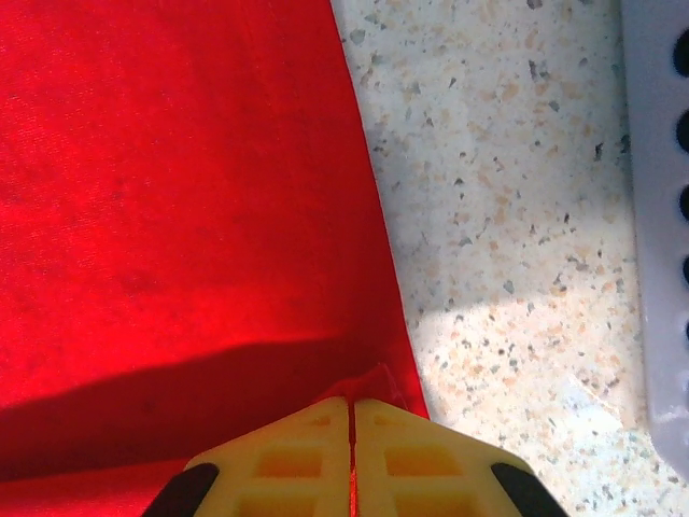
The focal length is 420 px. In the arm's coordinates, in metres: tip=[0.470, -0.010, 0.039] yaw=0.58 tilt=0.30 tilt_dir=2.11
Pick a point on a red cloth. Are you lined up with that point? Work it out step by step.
Red cloth: at (197, 271)
Spot straight below the gripper: (350, 378)
Error right in the image ≈ -0.040 m
Error up in the image ≈ 0.030 m
Image right, in the arm's axes = (cos(yaw), sin(yaw)) = (cos(0.58), sin(0.58)) = (0.836, 0.548)
Image up, in the arm's axes = (-sin(yaw), cos(yaw)) = (-0.548, 0.836)
Move = error right * image right + error up * image up = -0.040 * (0.836, 0.548) + 0.030 * (-0.548, 0.836) = (-0.050, 0.003) m
Target = tip + move = (0.470, -0.010) + (-0.050, 0.003) = (0.420, -0.007) m
Length of the move = sqrt((-0.050)^2 + 0.003^2) = 0.050 m
Lined up (within 0.02 m)? 0.050 >= 0.02, so no
